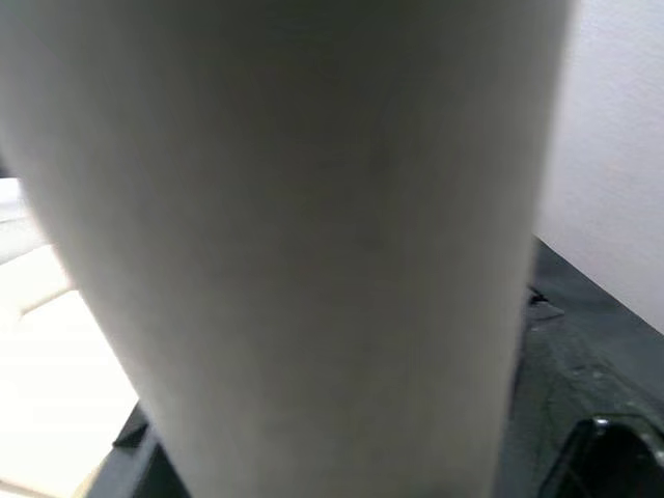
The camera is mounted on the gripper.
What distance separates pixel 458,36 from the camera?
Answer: 4 cm
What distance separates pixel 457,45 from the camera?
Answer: 4 cm
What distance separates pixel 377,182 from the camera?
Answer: 4 cm
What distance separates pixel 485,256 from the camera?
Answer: 5 cm
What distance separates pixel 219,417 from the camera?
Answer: 6 cm
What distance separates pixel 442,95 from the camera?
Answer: 4 cm
